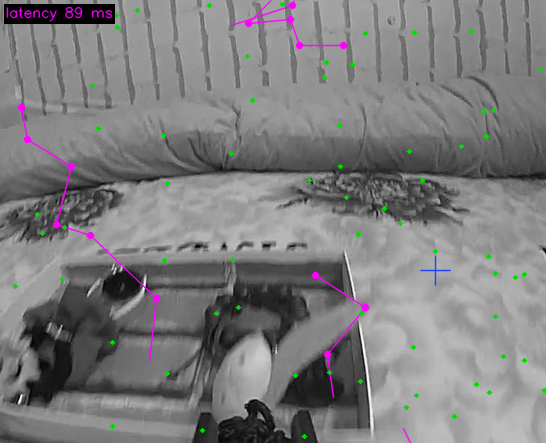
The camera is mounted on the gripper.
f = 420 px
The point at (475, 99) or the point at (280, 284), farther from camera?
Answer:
the point at (475, 99)
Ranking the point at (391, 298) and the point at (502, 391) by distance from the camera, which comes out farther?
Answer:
the point at (391, 298)
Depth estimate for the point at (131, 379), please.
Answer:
30.2 centimetres
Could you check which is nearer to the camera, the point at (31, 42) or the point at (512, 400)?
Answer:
the point at (512, 400)
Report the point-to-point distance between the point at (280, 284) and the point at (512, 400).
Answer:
25.1 centimetres
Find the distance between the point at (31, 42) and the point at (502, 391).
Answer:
150.2 centimetres
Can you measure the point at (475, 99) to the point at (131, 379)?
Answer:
81.7 centimetres
